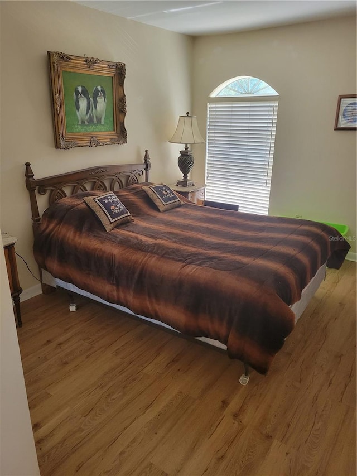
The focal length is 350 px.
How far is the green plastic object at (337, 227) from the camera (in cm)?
392.6
